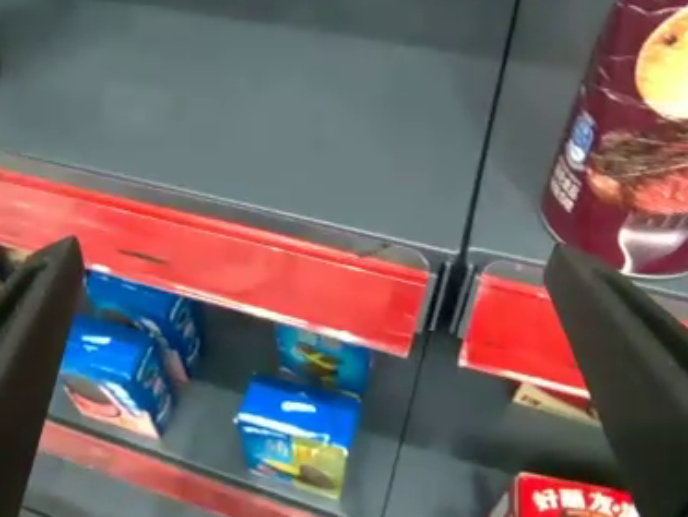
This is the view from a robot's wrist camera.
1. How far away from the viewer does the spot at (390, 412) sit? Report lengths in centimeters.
65.8 cm
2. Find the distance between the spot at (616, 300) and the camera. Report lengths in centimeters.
10.7 cm
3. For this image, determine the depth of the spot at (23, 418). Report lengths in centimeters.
8.7 cm
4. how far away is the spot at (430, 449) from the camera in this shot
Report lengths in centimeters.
63.4 cm
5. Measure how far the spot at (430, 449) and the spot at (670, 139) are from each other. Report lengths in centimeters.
49.5 cm
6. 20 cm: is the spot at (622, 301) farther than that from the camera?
No
